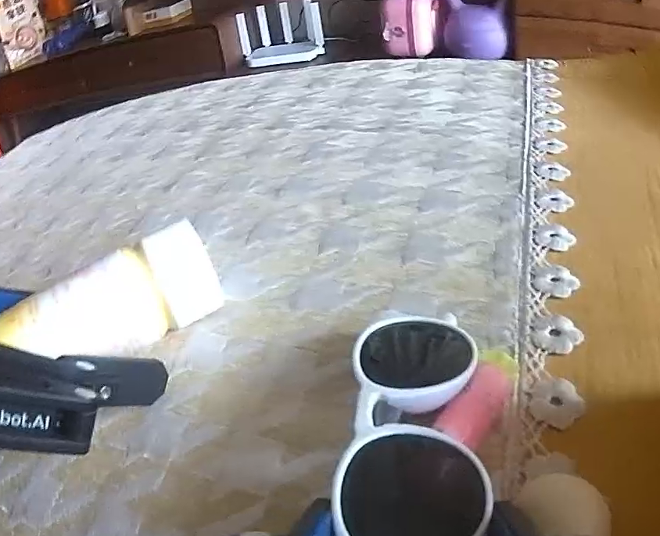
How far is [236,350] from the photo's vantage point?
24.3cm

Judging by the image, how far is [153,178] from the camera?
1.318 feet

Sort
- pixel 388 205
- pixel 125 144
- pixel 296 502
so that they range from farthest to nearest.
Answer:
pixel 125 144 > pixel 388 205 > pixel 296 502

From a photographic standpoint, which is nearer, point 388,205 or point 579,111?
point 388,205

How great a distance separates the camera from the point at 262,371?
0.230m

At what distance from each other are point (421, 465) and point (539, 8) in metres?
1.437

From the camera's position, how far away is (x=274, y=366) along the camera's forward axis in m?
0.231

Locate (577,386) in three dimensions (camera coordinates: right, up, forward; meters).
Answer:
(0.090, -0.041, 0.196)

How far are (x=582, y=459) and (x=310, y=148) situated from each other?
27.8 centimetres

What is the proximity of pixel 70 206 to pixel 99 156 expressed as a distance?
83 millimetres

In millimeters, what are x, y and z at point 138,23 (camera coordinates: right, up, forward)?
(-630, 803, 1704)

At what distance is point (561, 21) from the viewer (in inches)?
50.71

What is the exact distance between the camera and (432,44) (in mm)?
1486

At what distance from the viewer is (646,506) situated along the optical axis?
152 millimetres

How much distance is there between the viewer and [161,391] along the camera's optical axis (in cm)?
22.2

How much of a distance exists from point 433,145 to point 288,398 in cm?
21.4

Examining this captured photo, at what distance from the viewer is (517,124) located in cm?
38.0

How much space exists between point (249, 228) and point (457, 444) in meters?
0.208

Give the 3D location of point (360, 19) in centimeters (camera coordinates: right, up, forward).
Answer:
(7.2, 79.1, 173.7)

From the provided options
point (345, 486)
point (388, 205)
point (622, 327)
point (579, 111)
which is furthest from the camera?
point (579, 111)

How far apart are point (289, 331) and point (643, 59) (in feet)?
1.276

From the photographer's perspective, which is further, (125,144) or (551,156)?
(125,144)

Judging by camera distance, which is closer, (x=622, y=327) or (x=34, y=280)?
(x=622, y=327)
